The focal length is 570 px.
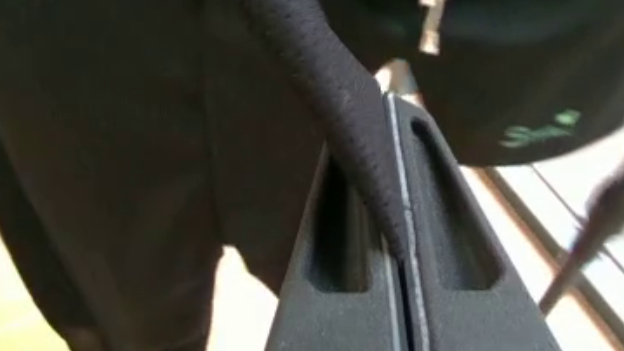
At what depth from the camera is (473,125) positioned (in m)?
0.67

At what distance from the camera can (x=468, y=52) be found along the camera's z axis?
581mm

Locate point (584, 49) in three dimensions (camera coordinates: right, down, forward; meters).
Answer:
(0.291, -0.134, 0.580)

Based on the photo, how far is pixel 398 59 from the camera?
61.9cm

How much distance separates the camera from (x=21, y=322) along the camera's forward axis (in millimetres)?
1137

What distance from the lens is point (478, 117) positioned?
651 mm

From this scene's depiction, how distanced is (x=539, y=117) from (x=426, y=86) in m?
0.14

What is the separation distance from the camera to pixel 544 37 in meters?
0.56

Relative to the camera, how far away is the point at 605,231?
431mm

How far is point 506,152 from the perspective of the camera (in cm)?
69.5

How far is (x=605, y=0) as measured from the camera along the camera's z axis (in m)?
0.54

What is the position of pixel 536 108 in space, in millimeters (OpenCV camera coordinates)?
(260, -78, 640)

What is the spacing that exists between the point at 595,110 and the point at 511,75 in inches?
5.41

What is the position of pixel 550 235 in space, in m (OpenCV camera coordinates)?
(0.527, 0.133, 1.236)
